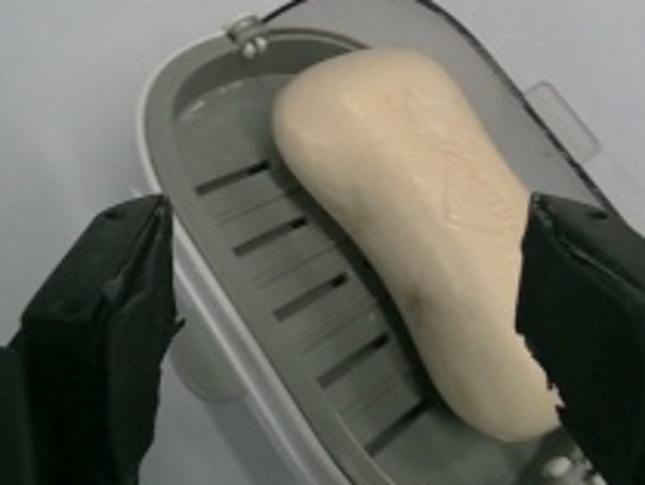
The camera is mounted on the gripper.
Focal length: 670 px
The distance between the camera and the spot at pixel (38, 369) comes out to 6.9 cm.
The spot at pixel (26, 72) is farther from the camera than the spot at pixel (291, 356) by 5.5 cm.
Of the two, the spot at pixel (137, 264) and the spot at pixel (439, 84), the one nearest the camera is the spot at pixel (137, 264).
